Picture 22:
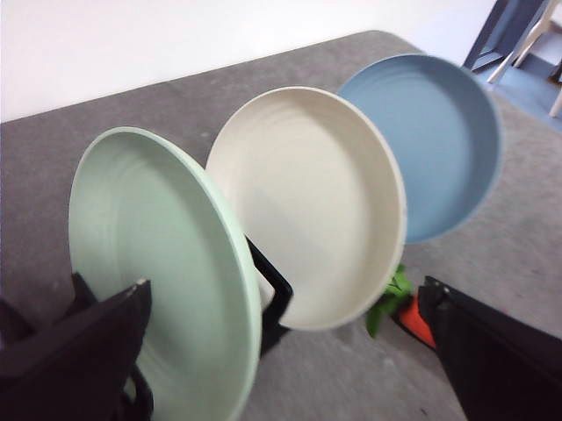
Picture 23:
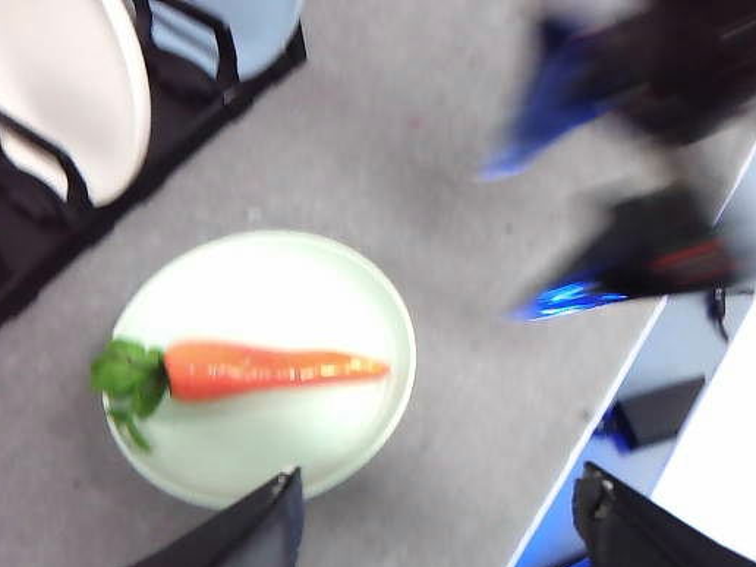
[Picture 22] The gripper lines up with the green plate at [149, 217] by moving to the left.
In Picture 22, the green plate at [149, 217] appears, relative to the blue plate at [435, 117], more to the left.
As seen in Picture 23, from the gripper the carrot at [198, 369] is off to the left.
